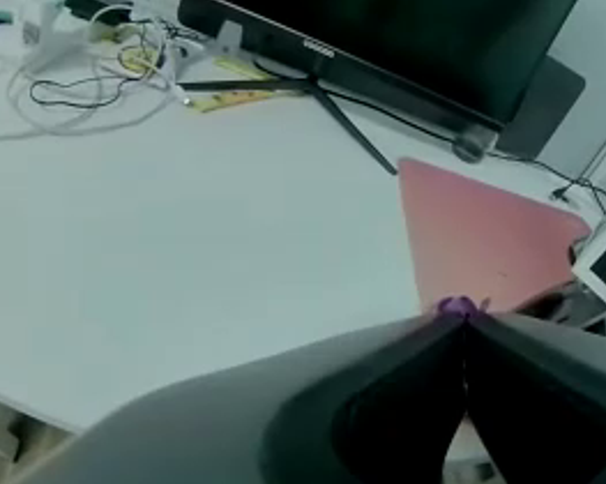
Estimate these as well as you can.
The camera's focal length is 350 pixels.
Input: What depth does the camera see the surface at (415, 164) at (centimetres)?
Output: 52.6 centimetres
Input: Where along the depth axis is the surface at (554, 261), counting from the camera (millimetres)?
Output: 428 millimetres
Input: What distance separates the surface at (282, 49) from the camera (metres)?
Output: 0.582 metres
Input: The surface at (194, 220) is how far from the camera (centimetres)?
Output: 33.8 centimetres
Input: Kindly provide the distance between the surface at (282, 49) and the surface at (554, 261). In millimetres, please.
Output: 581 millimetres
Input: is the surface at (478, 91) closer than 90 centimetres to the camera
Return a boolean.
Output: True
